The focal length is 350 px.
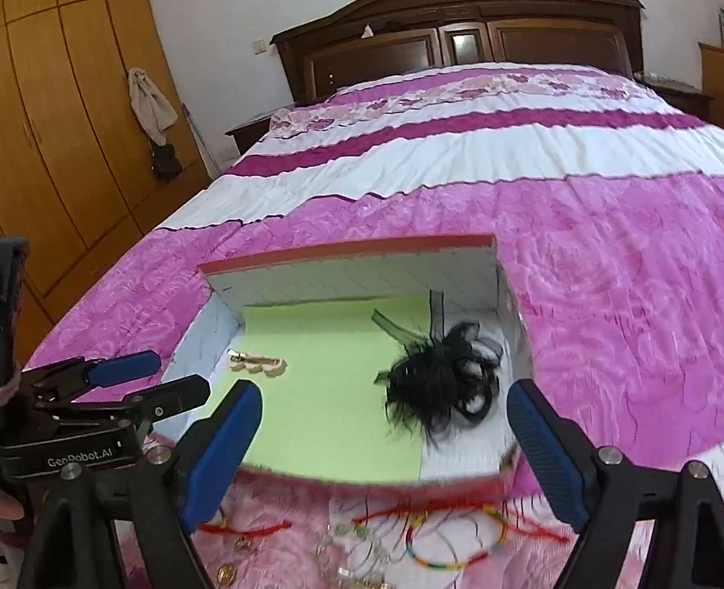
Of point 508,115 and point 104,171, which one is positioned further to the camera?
point 104,171

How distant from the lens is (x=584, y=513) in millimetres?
53

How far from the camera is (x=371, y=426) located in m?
0.236

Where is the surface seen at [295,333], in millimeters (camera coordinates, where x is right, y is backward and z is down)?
(-63, -328, 36)

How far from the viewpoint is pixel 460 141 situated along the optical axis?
0.635 m

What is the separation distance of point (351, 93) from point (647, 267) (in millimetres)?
1414

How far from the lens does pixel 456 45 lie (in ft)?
4.493

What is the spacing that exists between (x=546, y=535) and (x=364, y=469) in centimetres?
12.4

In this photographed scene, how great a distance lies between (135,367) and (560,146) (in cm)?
68.5

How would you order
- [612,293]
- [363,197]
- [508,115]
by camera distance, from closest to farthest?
1. [612,293]
2. [363,197]
3. [508,115]

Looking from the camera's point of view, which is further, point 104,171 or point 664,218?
point 104,171

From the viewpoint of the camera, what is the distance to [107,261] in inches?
63.97

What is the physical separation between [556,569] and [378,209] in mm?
454

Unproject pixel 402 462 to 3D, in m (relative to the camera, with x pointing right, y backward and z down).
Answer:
(0.025, -0.209, 0.109)

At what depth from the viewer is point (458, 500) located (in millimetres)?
170

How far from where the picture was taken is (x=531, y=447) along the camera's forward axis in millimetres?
85

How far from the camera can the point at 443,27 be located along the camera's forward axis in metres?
1.338

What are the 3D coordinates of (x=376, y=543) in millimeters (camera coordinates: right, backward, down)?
(7, -172, 149)

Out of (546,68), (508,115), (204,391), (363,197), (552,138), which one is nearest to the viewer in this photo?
(204,391)

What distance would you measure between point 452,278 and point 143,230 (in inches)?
85.17

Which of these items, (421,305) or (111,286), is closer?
(421,305)

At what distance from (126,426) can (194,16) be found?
2.523m

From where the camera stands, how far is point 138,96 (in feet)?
5.188
